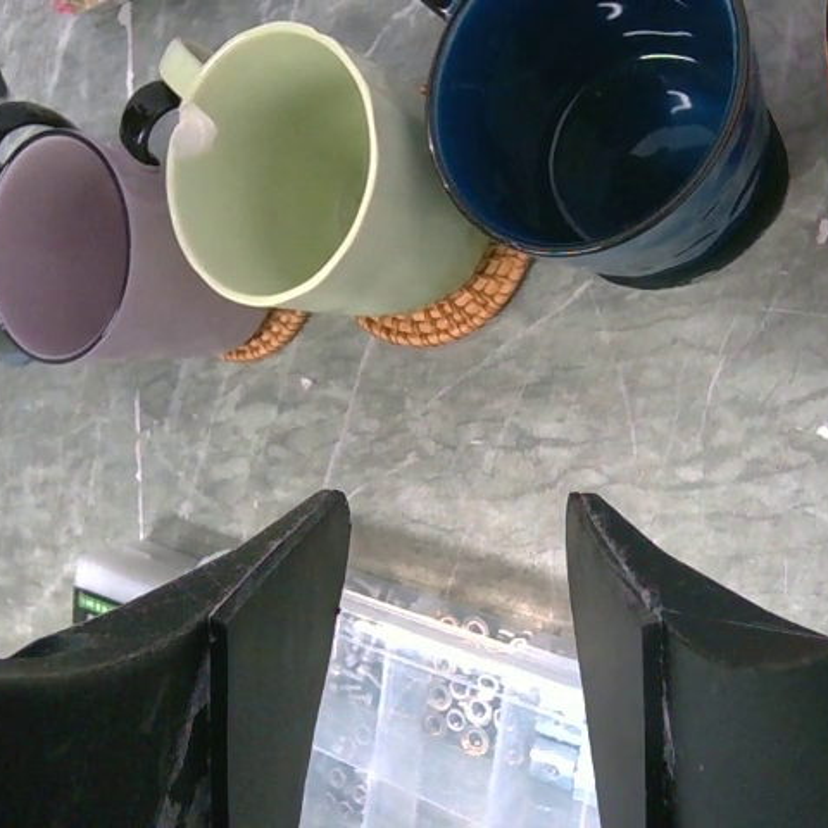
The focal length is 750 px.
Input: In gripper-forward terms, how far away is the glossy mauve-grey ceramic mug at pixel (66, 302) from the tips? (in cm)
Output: 15.8 centimeters
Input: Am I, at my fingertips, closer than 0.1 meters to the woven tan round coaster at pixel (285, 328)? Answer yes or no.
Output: no
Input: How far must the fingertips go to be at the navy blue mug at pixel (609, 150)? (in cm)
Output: 17.7 centimeters
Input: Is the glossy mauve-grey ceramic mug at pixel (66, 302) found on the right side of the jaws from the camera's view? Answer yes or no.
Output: no
